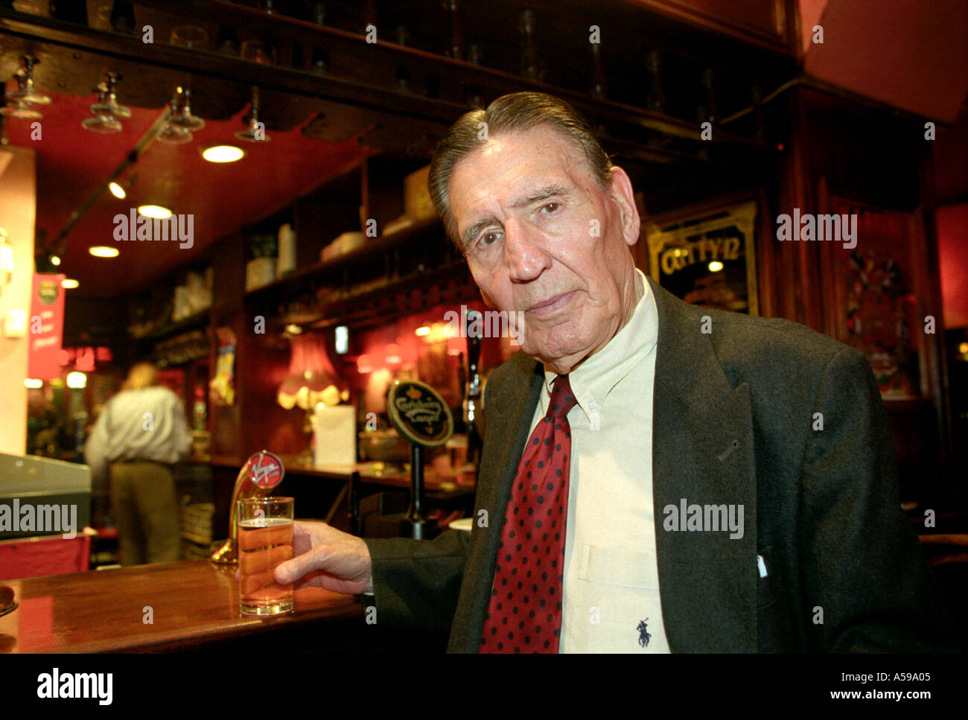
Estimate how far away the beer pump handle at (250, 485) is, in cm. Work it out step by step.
Edges: (273, 453), (213, 562)
Physical size ~ 35.2 cm
Apparent size = sqrt((273 - 213)**2 + (562 - 453)**2) = 124 px
Focal length ~ 670 px
Depth = focal length * physical size / apparent size = 670 * 35.2 / 124 = 190.2 cm
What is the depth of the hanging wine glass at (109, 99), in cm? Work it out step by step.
Edges: (110, 72), (110, 125)
Physical size ~ 16.9 cm
Apparent size = 125 - 72 = 53 px
Depth = focal length * physical size / apparent size = 670 * 16.9 / 53 = 213.6 cm
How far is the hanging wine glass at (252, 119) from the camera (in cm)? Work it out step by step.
Edges: (253, 87), (262, 141)
Physical size ~ 18.0 cm
Apparent size = sqrt((262 - 253)**2 + (141 - 87)**2) = 55 px
Depth = focal length * physical size / apparent size = 670 * 18.0 / 55 = 219.3 cm
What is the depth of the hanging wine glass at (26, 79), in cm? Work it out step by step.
Edges: (28, 55), (28, 103)
Physical size ~ 14.1 cm
Apparent size = 103 - 55 = 48 px
Depth = focal length * physical size / apparent size = 670 * 14.1 / 48 = 196.8 cm
